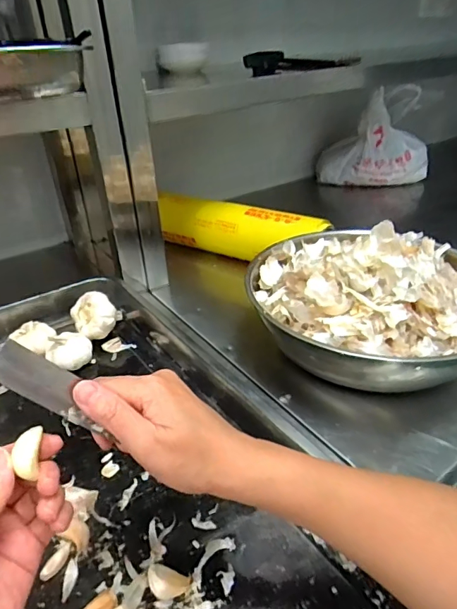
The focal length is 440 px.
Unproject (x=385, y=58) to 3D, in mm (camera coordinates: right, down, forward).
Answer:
(548, -861, 1543)

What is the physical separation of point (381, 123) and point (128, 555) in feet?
3.72

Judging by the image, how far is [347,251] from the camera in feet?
1.75

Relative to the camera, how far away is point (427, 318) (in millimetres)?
508

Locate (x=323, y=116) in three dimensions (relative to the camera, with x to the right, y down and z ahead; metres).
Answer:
(0.284, -0.563, 1.324)

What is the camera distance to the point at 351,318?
1.578ft

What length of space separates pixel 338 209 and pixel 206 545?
1081mm

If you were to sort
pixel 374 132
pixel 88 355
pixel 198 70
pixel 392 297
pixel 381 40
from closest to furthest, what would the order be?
pixel 392 297 → pixel 88 355 → pixel 198 70 → pixel 374 132 → pixel 381 40

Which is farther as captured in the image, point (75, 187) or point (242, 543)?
point (75, 187)

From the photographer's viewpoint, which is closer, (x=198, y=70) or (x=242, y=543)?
(x=242, y=543)

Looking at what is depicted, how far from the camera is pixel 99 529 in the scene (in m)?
0.39

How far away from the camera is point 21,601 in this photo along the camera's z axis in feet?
0.87

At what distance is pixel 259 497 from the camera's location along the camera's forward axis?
0.28m

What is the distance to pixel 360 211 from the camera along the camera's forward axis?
4.062ft

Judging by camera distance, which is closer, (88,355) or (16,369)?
(16,369)

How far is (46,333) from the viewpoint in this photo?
580mm

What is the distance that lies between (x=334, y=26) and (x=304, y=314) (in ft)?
4.33

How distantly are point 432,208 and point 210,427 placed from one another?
1130mm

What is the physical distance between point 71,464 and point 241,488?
0.23 metres

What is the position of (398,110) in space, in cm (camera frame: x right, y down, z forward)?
(48.3, -55.1, 125.4)

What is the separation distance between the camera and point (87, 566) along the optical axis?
361mm

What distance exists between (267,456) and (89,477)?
0.22m

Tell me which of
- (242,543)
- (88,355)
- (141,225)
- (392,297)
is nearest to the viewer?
(242,543)
